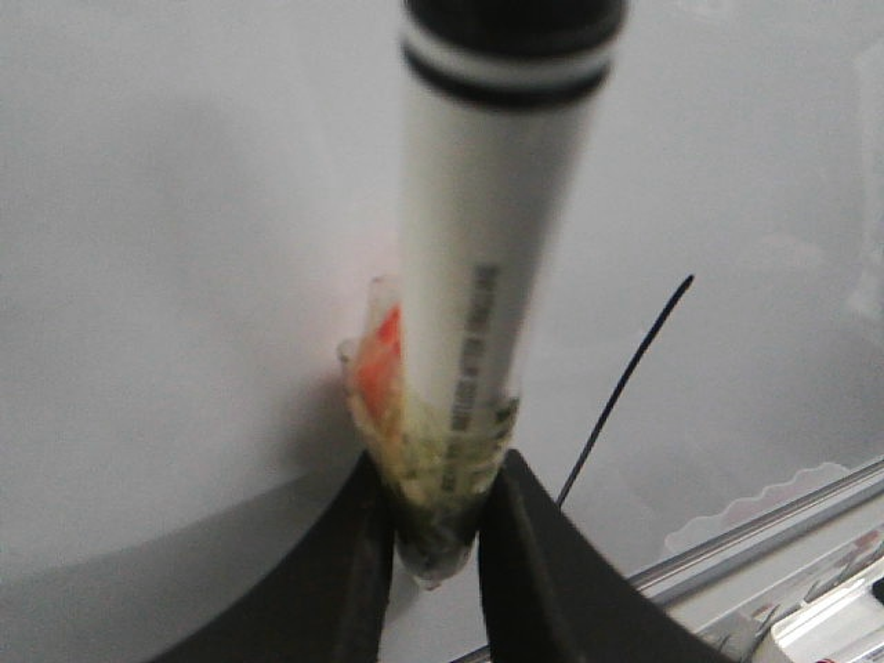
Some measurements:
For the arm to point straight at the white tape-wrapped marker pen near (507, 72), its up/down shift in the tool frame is 0.068 metres up.
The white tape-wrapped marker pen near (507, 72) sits 0.070 metres from the gripper's fingertips.
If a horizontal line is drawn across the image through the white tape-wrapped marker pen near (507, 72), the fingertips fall below it.
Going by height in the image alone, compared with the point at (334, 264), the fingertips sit lower.
